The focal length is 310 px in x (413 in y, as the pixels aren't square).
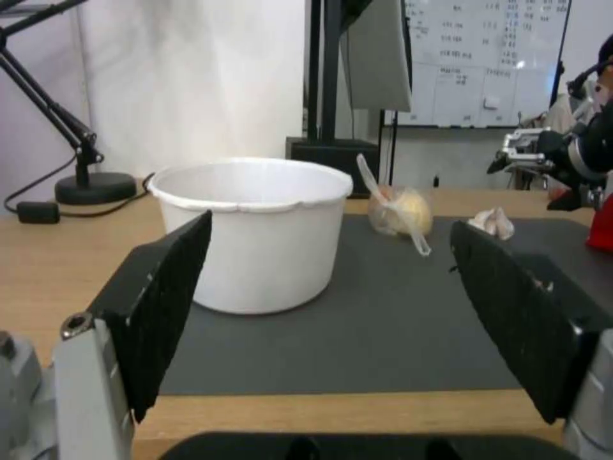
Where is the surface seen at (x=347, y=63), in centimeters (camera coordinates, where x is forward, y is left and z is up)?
(201.2, -27.1, 81.6)

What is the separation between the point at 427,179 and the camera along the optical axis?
126.33 inches

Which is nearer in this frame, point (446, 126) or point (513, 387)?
point (513, 387)

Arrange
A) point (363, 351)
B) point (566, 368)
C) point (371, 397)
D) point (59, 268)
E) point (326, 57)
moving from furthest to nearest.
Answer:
1. point (326, 57)
2. point (59, 268)
3. point (363, 351)
4. point (371, 397)
5. point (566, 368)

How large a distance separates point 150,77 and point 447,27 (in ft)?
8.999

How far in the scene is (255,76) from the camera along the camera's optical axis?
30.96 inches

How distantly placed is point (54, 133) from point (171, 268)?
0.886 meters

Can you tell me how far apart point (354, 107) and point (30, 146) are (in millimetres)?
1805

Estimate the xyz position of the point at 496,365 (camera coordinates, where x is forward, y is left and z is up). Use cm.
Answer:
(27.2, -16.9, -8.9)

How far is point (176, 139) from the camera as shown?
81.0 centimetres

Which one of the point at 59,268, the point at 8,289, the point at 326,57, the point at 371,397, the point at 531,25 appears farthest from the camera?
the point at 531,25

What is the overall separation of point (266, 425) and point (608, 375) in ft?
0.640

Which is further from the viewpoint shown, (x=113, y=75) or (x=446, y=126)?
(x=446, y=126)

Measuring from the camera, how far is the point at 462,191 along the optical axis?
2.737 ft

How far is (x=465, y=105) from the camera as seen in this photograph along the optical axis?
9.503 ft

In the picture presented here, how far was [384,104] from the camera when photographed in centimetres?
194.1

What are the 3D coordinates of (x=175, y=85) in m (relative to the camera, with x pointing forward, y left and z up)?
(0.782, 0.330, 0.276)

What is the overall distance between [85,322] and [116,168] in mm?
876

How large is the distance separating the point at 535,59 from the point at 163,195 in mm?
3618

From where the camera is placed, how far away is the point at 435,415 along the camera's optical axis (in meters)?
0.232

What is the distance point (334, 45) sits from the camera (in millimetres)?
898

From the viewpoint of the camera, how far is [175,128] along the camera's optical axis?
2.639 feet

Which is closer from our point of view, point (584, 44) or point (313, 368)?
point (313, 368)
